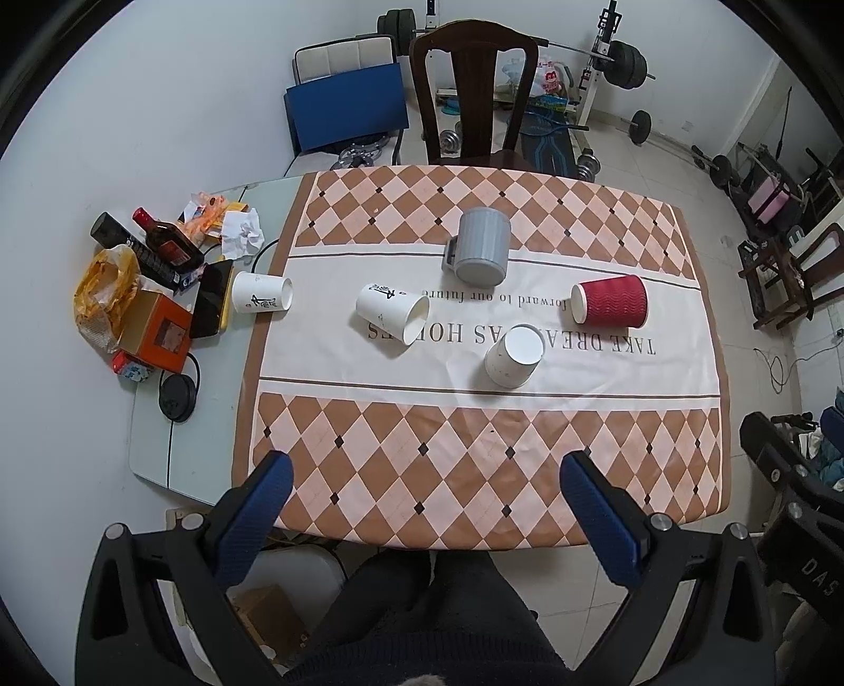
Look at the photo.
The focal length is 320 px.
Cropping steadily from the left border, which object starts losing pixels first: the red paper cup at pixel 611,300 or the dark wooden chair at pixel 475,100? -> the dark wooden chair
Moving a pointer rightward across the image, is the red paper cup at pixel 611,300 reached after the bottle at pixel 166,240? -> yes
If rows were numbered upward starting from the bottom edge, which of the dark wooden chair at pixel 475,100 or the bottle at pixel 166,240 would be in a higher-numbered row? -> the dark wooden chair
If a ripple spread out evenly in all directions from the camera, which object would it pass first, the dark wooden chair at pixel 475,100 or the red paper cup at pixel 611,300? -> the red paper cup
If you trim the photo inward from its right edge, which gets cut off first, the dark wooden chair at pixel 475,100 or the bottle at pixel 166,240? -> the dark wooden chair
